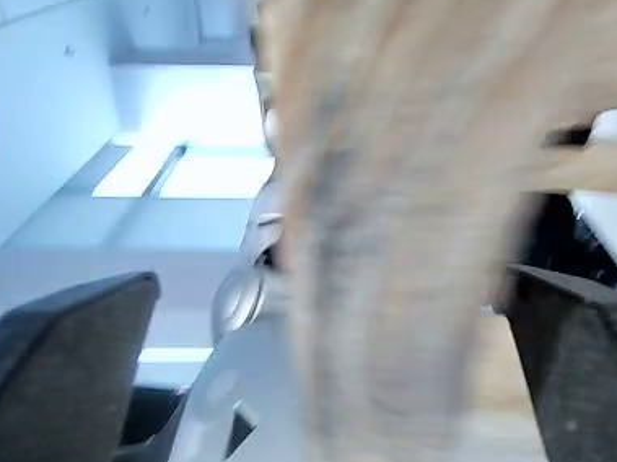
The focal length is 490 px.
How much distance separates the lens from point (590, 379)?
66 millimetres

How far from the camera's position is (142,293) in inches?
3.73

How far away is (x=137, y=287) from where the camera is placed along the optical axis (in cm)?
9.4

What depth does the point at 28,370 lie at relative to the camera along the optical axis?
0.217ft

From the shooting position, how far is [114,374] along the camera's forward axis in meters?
0.088

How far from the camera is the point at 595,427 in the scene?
64mm

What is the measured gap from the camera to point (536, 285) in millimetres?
76

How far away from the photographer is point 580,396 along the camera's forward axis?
6.8cm

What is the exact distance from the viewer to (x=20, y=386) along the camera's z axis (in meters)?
0.064

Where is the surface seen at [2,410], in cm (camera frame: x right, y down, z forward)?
(-3.6, 2.1, 6.1)
